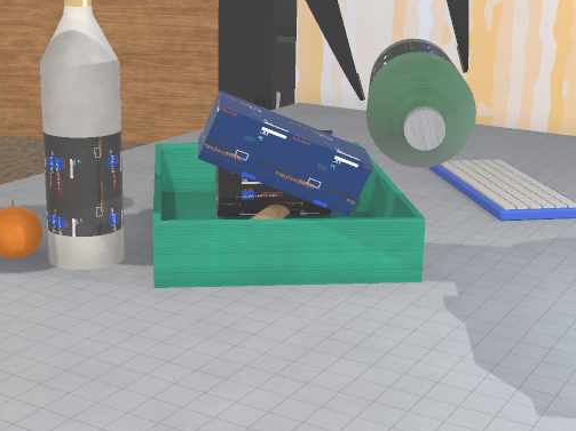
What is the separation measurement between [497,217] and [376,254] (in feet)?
1.08

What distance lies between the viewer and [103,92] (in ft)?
3.56

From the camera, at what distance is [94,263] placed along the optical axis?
3.709ft

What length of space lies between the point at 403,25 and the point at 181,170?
80.5 cm

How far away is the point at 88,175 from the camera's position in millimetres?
1100

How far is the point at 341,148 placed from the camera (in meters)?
1.23

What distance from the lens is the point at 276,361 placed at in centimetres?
90.4

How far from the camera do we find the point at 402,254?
1.10 metres

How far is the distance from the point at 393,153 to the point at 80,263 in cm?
47.6

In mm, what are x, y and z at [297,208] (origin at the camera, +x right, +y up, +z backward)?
(12, 9, -1325)

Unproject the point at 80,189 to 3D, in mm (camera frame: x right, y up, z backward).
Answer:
(-232, 29, -1102)

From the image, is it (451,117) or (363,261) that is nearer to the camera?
(451,117)

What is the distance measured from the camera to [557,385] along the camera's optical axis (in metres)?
0.87

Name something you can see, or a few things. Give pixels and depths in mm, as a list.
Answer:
- keyboard (507, 191): 1445 mm
- bottle (418, 104): 741 mm
- box (284, 153): 1194 mm

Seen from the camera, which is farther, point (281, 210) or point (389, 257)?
point (281, 210)

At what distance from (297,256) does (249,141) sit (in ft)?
0.57

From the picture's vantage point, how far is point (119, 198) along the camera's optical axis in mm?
1139

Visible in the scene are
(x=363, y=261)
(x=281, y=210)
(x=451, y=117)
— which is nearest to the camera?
(x=451, y=117)
